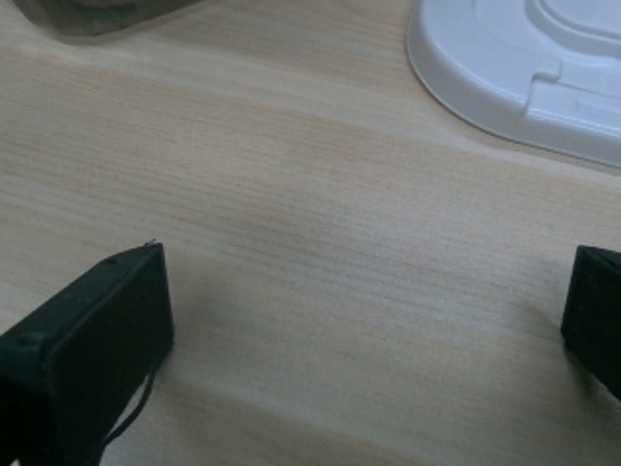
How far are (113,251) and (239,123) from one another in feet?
0.167

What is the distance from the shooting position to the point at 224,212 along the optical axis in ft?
0.373

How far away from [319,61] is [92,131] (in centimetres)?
7.4

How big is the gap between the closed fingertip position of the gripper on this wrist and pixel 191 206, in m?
0.048

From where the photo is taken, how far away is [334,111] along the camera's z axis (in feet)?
0.423

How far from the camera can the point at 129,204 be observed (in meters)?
0.116

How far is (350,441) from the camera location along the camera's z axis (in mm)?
87

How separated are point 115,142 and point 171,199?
0.028 meters

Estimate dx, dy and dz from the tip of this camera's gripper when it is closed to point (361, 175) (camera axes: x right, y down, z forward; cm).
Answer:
(0.1, -2.2, 0.6)

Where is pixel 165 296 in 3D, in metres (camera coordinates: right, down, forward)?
(-0.028, 0.012, 0.083)

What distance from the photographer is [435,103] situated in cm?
12.9

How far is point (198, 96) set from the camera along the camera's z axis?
0.134 meters

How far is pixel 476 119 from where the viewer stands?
0.401ft

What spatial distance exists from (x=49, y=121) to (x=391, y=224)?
4.22 inches

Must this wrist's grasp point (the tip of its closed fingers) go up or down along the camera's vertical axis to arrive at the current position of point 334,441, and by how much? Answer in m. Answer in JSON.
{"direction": "down", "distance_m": 0.037}

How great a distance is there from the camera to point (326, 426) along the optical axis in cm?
8.8

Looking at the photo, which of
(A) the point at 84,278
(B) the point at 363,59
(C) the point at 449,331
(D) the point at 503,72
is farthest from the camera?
(B) the point at 363,59

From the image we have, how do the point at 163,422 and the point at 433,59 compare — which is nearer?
the point at 163,422

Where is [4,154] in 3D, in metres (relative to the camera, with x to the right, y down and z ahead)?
(-0.089, -0.023, 0.126)

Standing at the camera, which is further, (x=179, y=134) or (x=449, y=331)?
(x=179, y=134)

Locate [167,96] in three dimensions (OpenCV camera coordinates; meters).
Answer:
(-0.045, -0.043, 0.134)

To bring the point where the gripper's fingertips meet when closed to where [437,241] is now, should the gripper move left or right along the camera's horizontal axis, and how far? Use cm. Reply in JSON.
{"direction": "right", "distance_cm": 1.9}

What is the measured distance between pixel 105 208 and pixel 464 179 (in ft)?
0.323

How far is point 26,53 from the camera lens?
14.6 cm

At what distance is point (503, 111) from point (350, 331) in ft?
0.245

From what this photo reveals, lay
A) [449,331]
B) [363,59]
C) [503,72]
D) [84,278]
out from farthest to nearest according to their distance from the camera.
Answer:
1. [363,59]
2. [503,72]
3. [449,331]
4. [84,278]
